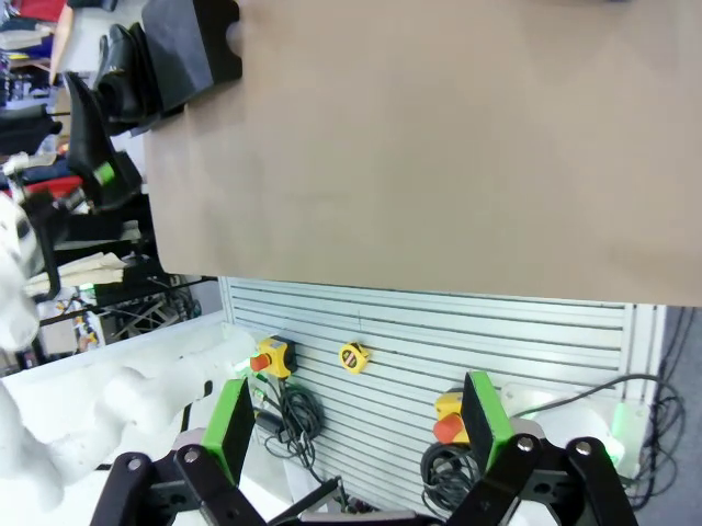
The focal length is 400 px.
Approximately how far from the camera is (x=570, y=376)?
0.510 m

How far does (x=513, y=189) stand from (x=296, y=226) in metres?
0.346

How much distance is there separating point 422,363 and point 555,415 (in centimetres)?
25.8

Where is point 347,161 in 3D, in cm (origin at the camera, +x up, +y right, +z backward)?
(14.8, -0.6, -52.7)

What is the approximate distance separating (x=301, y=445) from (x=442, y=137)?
833mm

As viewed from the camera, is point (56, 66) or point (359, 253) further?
point (56, 66)

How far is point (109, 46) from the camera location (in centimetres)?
68.5

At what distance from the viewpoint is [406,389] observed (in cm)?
73.2

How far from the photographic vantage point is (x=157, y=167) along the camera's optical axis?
0.932m

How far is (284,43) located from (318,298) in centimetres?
50.7

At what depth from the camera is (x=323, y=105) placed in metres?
0.531

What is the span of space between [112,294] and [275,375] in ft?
7.474

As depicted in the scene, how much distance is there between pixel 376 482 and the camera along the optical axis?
85.3 centimetres

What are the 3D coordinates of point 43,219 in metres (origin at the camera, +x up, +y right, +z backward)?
(0.071, -0.430, -0.434)

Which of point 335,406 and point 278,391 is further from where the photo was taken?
point 278,391

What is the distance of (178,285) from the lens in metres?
2.660

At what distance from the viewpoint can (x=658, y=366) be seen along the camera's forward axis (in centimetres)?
41.7

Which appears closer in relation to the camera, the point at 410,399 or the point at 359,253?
the point at 359,253

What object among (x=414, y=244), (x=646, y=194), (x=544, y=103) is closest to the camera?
(x=646, y=194)

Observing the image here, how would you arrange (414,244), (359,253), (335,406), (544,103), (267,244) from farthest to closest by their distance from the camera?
(335,406)
(267,244)
(359,253)
(414,244)
(544,103)

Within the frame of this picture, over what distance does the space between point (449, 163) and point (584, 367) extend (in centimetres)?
35.0

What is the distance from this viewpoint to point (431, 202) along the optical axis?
0.458 m

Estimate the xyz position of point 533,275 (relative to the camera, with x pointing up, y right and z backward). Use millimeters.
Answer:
(-6, 194, -395)
